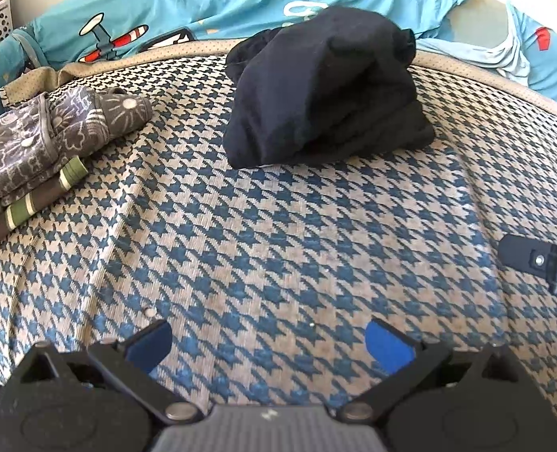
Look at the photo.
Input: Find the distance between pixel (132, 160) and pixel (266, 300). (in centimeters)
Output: roughly 19.5 cm
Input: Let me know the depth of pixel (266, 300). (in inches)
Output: roughly 7.6 in
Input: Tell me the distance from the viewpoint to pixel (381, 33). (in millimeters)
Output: roughly 197 mm
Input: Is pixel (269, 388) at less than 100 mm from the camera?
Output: no
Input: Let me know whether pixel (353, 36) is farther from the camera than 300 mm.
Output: no
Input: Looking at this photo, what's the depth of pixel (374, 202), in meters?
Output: roughly 0.246 m
